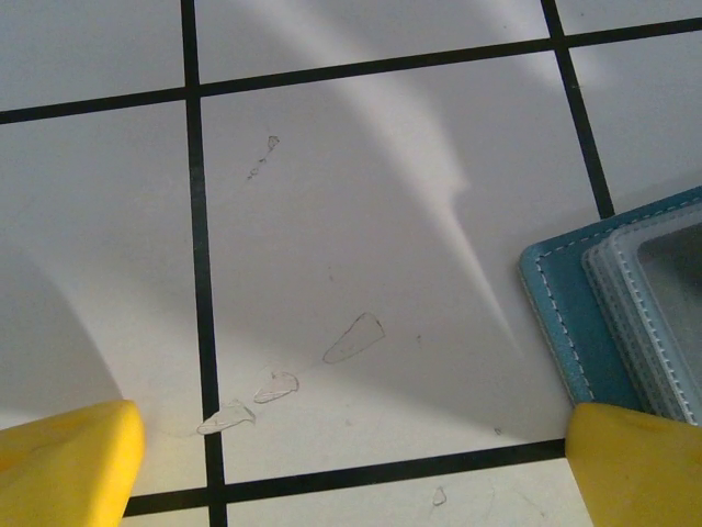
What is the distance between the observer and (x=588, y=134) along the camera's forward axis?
11.0 cm

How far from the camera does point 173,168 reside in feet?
0.36

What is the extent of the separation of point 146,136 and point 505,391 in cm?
10.9

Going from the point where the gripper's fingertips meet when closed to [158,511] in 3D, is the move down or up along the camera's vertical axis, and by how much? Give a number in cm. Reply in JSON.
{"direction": "down", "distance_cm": 1.9}

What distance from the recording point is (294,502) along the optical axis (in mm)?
94

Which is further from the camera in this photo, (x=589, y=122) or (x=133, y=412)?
(x=589, y=122)

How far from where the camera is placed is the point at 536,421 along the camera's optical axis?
9.6cm

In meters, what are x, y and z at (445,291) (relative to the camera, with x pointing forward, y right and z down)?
(0.103, 0.023, 0.006)

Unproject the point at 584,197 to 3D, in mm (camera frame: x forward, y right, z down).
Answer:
(107, 58, -17)

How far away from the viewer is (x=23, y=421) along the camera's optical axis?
9.9 cm

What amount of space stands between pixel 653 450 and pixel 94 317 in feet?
0.38

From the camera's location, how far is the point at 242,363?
10.0 cm

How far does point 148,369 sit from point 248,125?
0.215ft

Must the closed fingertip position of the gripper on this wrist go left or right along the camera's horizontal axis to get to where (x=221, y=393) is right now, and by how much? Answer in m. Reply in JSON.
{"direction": "left", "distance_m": 0.031}

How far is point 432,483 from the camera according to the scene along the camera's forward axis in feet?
0.31

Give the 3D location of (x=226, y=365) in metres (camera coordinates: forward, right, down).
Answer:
(0.100, -0.028, 0.023)

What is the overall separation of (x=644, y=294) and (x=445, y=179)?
0.05 meters

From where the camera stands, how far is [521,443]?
3.74 inches

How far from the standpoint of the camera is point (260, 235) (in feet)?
0.35

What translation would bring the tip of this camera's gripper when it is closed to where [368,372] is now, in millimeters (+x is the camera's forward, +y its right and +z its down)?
(6, 3, -10)

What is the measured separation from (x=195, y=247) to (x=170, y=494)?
56 mm

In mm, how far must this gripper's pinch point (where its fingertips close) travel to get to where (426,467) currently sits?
18

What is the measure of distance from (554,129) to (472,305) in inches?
2.02

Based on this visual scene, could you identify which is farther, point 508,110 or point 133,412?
point 508,110
